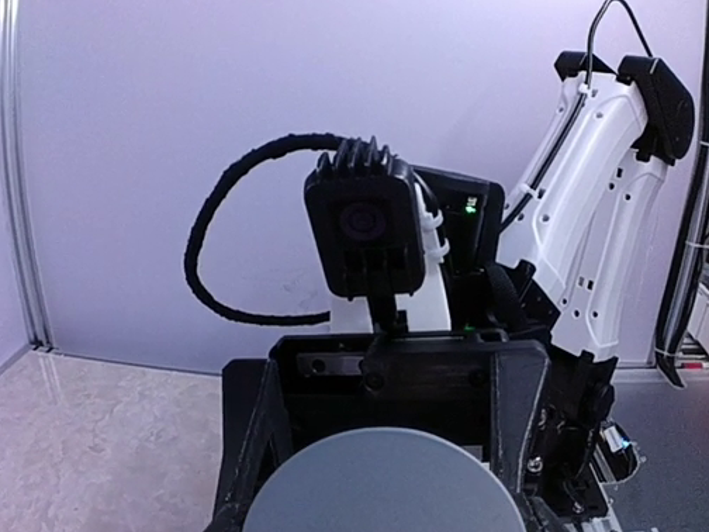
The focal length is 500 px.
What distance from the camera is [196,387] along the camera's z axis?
61.5 centimetres

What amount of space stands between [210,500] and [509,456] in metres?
0.391

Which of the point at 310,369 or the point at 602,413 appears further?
the point at 602,413

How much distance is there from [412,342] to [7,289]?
2.432 feet

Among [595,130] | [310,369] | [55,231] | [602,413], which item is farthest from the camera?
[55,231]

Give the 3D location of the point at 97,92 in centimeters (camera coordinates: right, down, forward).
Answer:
(-36.2, -24.5, 60.9)

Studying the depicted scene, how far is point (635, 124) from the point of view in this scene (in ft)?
1.057

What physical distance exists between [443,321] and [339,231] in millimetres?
69

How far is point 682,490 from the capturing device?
422mm

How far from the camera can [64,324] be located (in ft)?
2.425

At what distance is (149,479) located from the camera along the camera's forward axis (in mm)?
452

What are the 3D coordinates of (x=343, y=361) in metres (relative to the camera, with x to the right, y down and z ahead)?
(-0.004, 0.037, 0.193)

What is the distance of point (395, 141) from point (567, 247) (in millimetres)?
336

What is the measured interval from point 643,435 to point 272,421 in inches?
21.37

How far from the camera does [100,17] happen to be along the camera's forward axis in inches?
22.55

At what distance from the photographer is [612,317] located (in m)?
0.404

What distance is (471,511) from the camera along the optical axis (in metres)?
0.073

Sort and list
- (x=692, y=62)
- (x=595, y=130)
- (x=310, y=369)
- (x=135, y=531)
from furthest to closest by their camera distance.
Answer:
(x=692, y=62), (x=135, y=531), (x=595, y=130), (x=310, y=369)

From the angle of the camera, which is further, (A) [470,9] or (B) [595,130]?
(A) [470,9]

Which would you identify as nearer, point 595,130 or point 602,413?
point 595,130

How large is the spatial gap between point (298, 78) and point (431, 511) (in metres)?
0.591

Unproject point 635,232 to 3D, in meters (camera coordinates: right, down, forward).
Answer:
(0.241, -0.030, 0.382)

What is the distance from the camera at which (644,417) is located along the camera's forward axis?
21.77 inches
